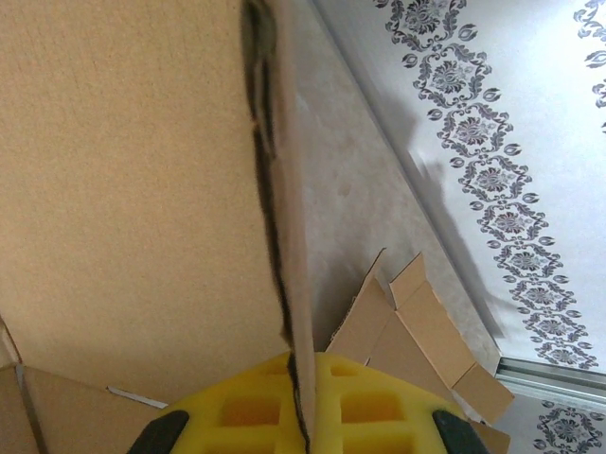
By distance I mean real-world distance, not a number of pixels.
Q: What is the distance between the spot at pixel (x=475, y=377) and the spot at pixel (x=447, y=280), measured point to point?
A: About 11.8 centimetres, straight-line.
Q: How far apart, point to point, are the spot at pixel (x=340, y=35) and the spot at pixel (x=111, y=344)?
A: Just about 34.1 centimetres.
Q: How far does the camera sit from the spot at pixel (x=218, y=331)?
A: 12.0 centimetres from the camera.
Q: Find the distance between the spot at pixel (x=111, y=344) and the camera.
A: 14.0 centimetres.
